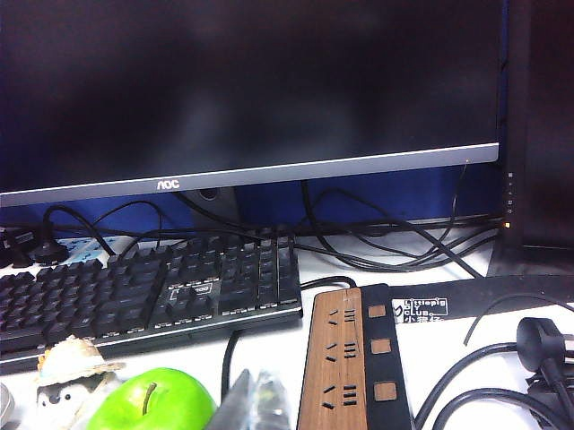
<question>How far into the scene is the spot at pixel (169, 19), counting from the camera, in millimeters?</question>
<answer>approx. 344 mm</answer>
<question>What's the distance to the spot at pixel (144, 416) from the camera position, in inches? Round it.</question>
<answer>approx. 9 in</answer>
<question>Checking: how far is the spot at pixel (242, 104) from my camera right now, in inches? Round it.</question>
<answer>approx. 15 in</answer>
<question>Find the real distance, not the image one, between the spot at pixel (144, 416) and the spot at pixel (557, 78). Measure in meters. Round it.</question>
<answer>approx. 0.38 m</answer>
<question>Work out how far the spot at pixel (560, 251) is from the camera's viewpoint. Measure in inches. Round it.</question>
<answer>approx. 15 in</answer>
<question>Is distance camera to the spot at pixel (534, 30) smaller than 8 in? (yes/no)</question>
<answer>no</answer>
